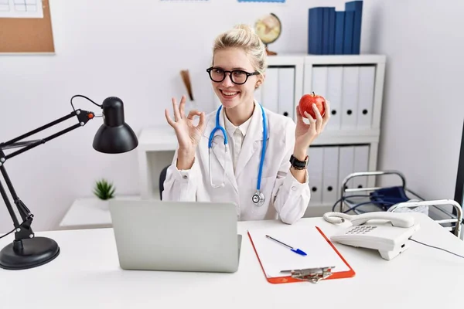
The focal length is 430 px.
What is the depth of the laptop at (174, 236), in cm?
110.4
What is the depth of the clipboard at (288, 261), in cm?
121.5
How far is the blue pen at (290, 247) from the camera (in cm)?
123.2
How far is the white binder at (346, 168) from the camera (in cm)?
256.2
